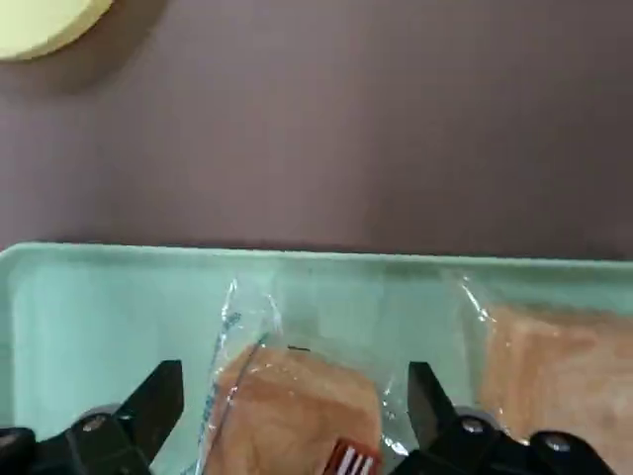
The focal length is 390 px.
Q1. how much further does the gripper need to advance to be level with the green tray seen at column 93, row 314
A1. About 6.7 cm

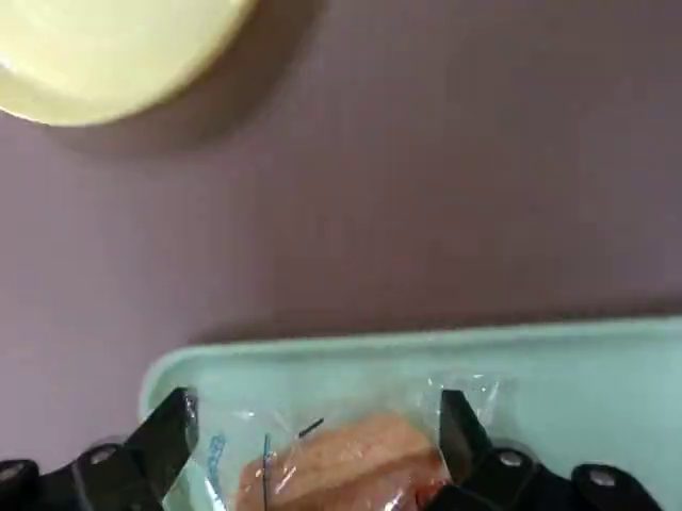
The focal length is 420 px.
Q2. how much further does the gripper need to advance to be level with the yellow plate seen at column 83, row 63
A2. About 4.1 cm

